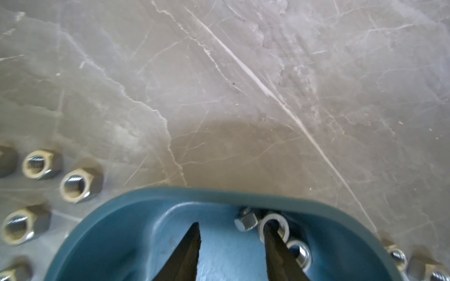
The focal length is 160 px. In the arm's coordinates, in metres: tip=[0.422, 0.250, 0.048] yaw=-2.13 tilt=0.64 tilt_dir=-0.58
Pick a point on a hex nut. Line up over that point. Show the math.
Hex nut: pixel (394, 251)
Going straight down, the gripper lands at: (229, 214)
Error right in the picture ≈ 0.134 m
Error up in the picture ≈ -0.027 m
Picture right, in the arm's axes = (cos(yaw), sin(yaw)) = (cos(-2.13), sin(-2.13)) = (-0.531, -0.848)
Picture up, in the arm's axes = (-sin(yaw), cos(yaw)) = (0.848, -0.531)
Move = error right × picture right + error up × picture up = 0.134 × (-0.531, -0.848) + (-0.027) × (0.848, -0.531) = (-0.094, -0.099) m
Target = tip + move = (0.422, 0.250) + (-0.094, -0.099) = (0.328, 0.151) m
Length of the move = √((-0.094)² + (-0.099)²) = 0.137 m
Lined up before the move (within 0.02 m)? 0.137 ≥ 0.02, so no
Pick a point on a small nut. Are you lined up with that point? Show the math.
Small nut: pixel (43, 163)
Going straight down, the gripper lands at: (229, 214)
Error right in the picture ≈ -0.159 m
Error up in the picture ≈ 0.039 m
Picture right, in the arm's axes = (cos(yaw), sin(yaw)) = (cos(-2.13), sin(-2.13)) = (-0.531, -0.848)
Picture up, in the arm's axes = (-sin(yaw), cos(yaw)) = (0.848, -0.531)
Move = error right × picture right + error up × picture up = -0.159 × (-0.531, -0.848) + 0.039 × (0.848, -0.531) = (0.118, 0.114) m
Target = tip + move = (0.422, 0.250) + (0.118, 0.114) = (0.540, 0.364) m
Length of the move = √(0.118² + 0.114²) = 0.164 m
Lined up (within 0.02 m)? 0.164 ≥ 0.02, so no
